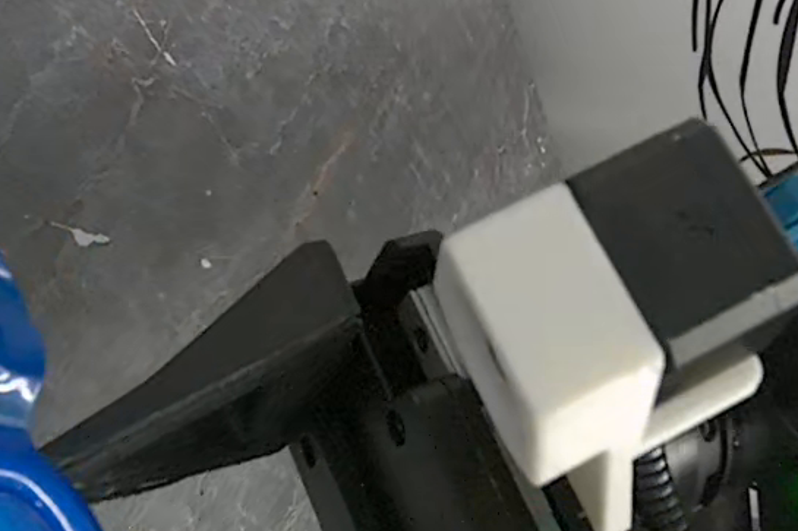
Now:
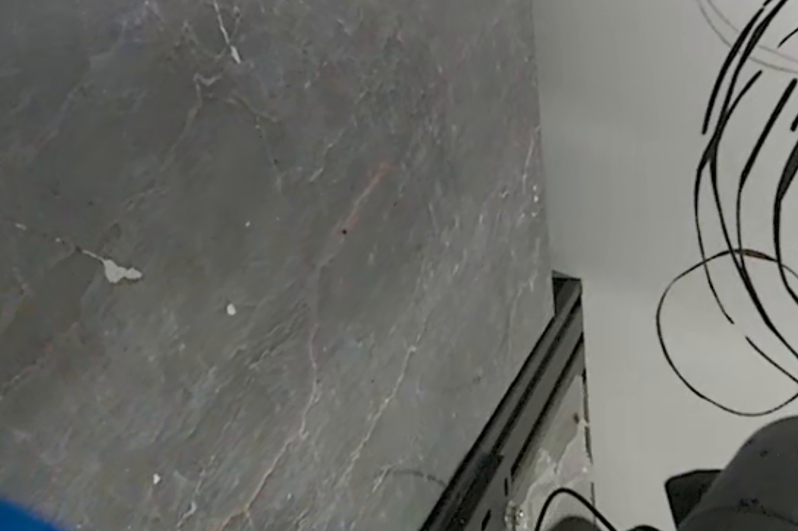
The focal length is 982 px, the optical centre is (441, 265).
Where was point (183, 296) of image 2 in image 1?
[155, 254]
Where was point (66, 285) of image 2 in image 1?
[40, 250]
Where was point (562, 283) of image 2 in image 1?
hidden
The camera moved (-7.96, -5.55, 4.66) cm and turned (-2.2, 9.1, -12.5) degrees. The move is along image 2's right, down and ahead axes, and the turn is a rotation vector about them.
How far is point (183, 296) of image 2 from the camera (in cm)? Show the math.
Match in image 1: (155, 254)
Lens distortion: small
With the camera's turn undone = (155, 254) rotated by (2.2, -9.1, 12.5) degrees = (-9, 131)
Shift in x = -9 - 183 = -192 px
Pixels from centre = -9 - 441 = -450 px
Depth = (focal length × move right - pixels from centre × move ahead) / shift = (982 × (-7.96) - (-450) × 4.66) / (-192) = (-7816.72 - (-2097)) / (-192) = -5719.72 / (-192) = 29.8 cm
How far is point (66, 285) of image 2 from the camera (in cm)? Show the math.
Match in image 1: (40, 250)
Lens distortion: small
With the camera's turn undone = (40, 250) rotated by (2.2, -9.1, 12.5) degrees = (-138, 98)
Shift in x = -138 - 66 = -204 px
Pixels from centre = -138 - 441 = -579 px
Depth = (focal length × move right - pixels from centre × move ahead) / shift = (982 × (-7.96) - (-579) × 4.66) / (-204) = (-7816.72 - (-2698.14)) / (-204) = -5118.58 / (-204) = 25.1 cm
